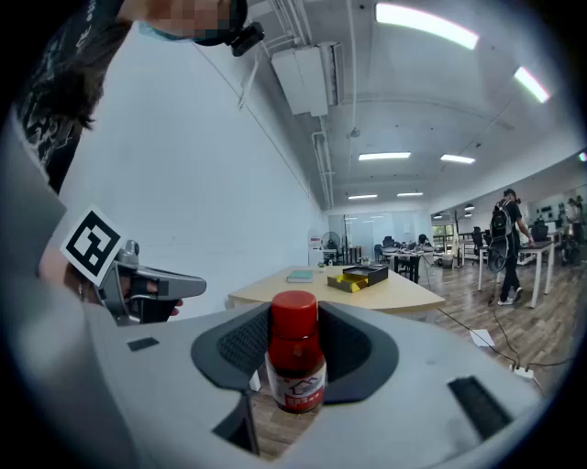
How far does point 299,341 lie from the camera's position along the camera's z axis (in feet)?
0.269

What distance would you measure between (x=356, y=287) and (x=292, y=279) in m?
0.425

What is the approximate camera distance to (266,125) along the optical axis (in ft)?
4.305

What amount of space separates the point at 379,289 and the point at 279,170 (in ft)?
5.213

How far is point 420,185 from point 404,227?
1.994 meters

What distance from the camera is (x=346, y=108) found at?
7.109ft

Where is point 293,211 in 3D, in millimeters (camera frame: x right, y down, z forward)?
(-20, -309, 2071)

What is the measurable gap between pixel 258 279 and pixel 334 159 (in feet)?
14.699

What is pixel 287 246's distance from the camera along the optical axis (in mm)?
1725

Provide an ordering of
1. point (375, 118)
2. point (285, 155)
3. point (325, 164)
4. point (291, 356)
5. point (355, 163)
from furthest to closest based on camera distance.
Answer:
point (355, 163), point (325, 164), point (375, 118), point (285, 155), point (291, 356)

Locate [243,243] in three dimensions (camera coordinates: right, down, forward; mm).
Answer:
(-339, 78, 888)

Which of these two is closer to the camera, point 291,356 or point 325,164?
point 291,356

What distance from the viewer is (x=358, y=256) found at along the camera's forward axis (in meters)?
5.532

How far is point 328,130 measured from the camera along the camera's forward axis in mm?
2857

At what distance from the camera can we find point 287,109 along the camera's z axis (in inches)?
87.35

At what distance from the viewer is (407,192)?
464.5 centimetres

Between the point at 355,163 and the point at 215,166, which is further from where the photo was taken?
the point at 355,163
